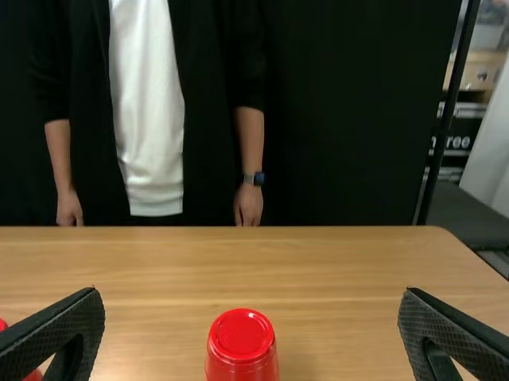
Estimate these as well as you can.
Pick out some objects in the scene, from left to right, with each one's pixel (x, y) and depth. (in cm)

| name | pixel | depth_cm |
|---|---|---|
| red plastic cup | [242, 344] | 28.1 |
| smartwatch | [257, 179] | 73.8 |
| black metal pole | [472, 10] | 84.3 |
| dark gray seat | [483, 230] | 154.8 |

